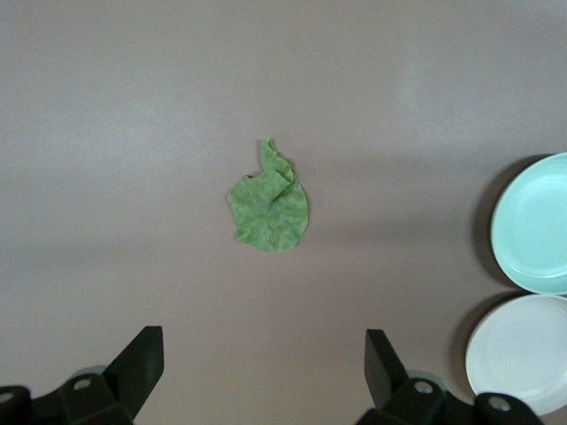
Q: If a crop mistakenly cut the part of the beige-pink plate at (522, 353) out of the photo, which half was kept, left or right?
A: Left
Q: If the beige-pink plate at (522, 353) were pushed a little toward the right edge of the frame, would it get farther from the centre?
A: Yes
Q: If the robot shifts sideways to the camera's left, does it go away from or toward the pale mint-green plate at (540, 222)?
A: Away from
